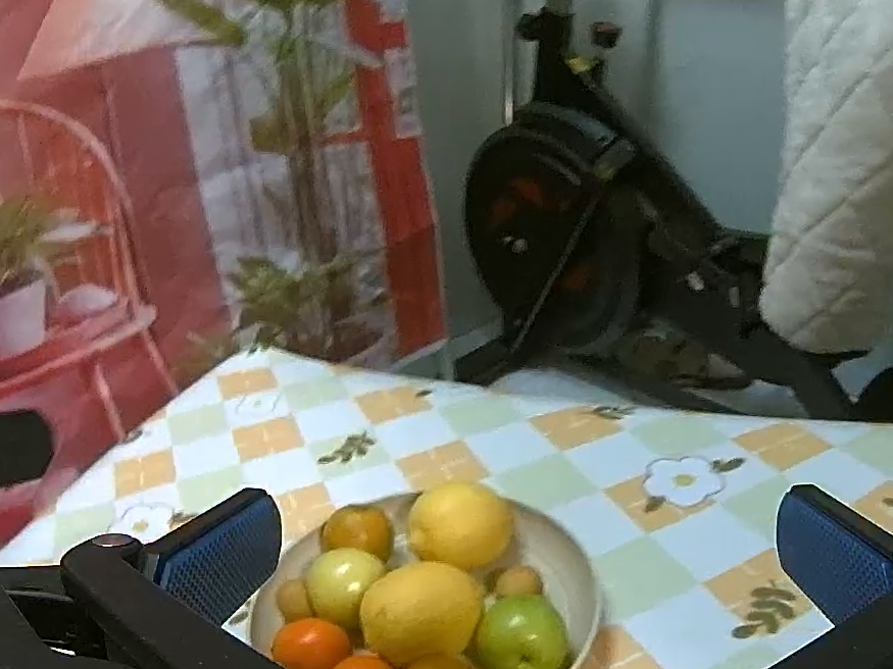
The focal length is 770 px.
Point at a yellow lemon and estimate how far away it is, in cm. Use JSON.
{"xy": [453, 524], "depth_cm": 41.6}
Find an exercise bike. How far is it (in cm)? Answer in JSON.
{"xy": [590, 239], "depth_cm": 137.9}
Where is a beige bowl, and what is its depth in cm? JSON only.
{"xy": [544, 547], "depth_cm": 44.2}
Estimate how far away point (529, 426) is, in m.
0.589
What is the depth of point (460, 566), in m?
0.415
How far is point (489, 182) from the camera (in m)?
1.521
